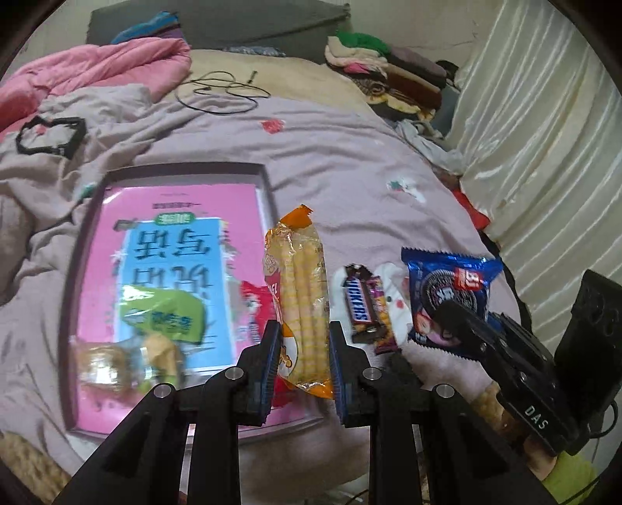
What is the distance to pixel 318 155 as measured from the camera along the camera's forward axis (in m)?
0.393

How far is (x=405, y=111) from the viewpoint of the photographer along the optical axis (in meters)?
1.322

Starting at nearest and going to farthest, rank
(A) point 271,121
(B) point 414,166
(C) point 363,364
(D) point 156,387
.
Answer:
(D) point 156,387 < (C) point 363,364 < (A) point 271,121 < (B) point 414,166

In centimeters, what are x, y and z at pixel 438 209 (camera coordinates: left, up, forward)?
(-25.9, 11.1, 40.9)

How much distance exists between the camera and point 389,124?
1362mm

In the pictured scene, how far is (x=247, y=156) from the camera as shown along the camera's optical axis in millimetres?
339

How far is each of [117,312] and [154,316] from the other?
55 mm

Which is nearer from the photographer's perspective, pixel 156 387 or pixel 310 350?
pixel 156 387

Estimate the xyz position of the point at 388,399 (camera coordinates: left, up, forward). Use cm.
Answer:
(-2.6, -4.2, 6.4)

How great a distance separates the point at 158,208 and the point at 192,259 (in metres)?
0.088

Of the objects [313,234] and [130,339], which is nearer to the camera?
[313,234]

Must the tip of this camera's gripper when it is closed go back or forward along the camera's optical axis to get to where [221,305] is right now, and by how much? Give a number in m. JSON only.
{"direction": "forward", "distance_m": 0.079}

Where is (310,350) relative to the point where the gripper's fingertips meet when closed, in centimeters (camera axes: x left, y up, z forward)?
(-0.2, -0.5, -2.2)

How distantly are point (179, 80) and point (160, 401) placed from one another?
902 mm

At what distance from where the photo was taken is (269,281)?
0.393ft

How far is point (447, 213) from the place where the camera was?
414 millimetres

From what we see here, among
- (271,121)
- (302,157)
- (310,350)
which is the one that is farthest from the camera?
(271,121)

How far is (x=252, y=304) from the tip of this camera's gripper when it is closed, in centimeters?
8.0

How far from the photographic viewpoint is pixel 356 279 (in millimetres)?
241

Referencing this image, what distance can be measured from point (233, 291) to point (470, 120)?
197.6cm

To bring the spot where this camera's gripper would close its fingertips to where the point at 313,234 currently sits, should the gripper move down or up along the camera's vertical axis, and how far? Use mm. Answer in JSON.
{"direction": "up", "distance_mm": 50}

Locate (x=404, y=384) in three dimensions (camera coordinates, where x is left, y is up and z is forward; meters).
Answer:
(-0.035, -0.042, 0.073)

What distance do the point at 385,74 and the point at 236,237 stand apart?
1.695 metres

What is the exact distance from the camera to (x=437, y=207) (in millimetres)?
413

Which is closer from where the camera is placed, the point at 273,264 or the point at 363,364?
the point at 363,364

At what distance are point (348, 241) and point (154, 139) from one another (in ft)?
1.182

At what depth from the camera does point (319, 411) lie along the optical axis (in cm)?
16.8
